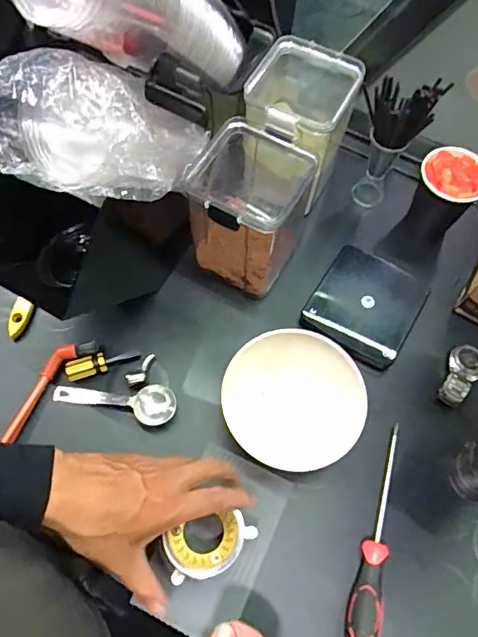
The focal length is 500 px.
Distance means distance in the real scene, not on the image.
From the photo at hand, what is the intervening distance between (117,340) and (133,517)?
0.768ft

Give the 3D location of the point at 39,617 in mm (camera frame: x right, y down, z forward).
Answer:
(-143, 215, 356)

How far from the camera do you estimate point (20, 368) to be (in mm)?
566

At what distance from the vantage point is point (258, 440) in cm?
48.5

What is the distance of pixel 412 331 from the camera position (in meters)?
0.574

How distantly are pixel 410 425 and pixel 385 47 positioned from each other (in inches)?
18.23

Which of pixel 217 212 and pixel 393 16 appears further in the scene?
pixel 393 16

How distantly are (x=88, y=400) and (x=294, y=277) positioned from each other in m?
0.280

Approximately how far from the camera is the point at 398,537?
507 mm

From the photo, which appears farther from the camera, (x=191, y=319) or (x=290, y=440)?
(x=191, y=319)

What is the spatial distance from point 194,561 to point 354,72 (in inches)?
21.00

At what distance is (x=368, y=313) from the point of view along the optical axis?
22.88 inches

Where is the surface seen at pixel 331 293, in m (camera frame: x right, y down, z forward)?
(0.110, -0.030, 0.591)

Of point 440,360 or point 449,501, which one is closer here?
point 449,501

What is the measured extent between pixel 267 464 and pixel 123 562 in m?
0.152

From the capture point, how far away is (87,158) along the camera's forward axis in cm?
41.5

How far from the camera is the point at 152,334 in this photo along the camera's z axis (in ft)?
1.931

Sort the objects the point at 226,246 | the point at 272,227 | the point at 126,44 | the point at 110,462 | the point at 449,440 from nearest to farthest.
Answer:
the point at 126,44
the point at 110,462
the point at 272,227
the point at 449,440
the point at 226,246

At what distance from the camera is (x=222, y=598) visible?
18.26 inches

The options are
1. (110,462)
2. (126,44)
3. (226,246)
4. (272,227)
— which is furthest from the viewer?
(226,246)

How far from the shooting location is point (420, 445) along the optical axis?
53.9cm

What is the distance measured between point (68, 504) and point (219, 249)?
12.98 inches

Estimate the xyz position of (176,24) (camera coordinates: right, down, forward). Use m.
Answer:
(-0.051, -0.237, 0.399)
